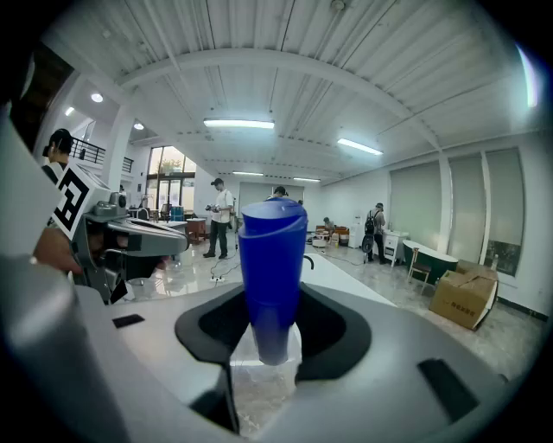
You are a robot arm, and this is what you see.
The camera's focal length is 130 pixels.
**From the viewpoint of this shot, is pixel x=352, y=130 under 1 m away? Format: JSON**
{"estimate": false}

**Looking at this photo, what's the depth of pixel x=267, y=135, in metres? Format: JSON**
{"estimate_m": 2.8}

**Which is the more faraway one, pixel x=175, y=144 or pixel x=324, y=120? Format: JSON**
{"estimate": "pixel x=175, y=144"}

**Of pixel x=320, y=206 and pixel x=361, y=258, which has the smaller depth? Format: JSON**
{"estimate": "pixel x=361, y=258"}

**How far off is pixel x=373, y=152 from whoever took this picture, in metres? Format: JSON**
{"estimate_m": 2.4}

